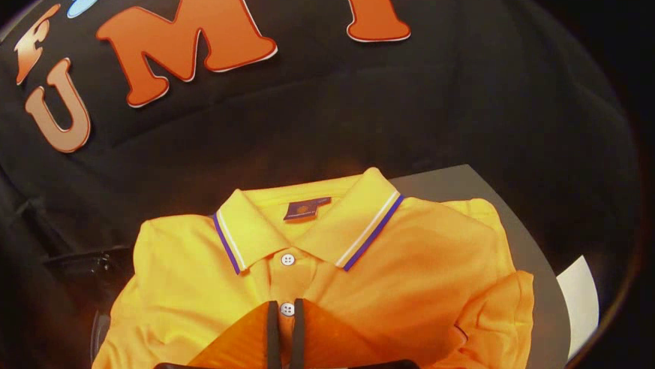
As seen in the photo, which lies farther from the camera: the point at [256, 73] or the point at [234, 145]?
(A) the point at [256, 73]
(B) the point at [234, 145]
(B)
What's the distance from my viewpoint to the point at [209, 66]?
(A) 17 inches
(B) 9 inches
(A)
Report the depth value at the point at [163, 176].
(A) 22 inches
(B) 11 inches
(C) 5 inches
(A)
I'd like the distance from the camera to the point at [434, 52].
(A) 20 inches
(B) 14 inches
(A)
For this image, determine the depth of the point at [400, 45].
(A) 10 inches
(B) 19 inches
(B)
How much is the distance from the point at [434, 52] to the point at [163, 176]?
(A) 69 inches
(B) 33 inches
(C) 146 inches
(B)
